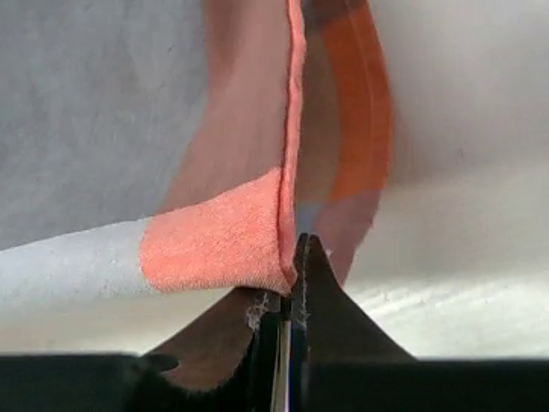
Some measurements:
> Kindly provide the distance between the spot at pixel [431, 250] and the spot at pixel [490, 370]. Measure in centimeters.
22.1 cm
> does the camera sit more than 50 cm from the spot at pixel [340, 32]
nope
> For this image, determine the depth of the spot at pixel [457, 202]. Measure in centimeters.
24.1 cm
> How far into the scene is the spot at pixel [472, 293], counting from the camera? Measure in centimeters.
23.5 cm
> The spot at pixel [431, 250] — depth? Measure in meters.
0.248 m
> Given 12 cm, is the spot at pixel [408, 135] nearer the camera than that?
nope
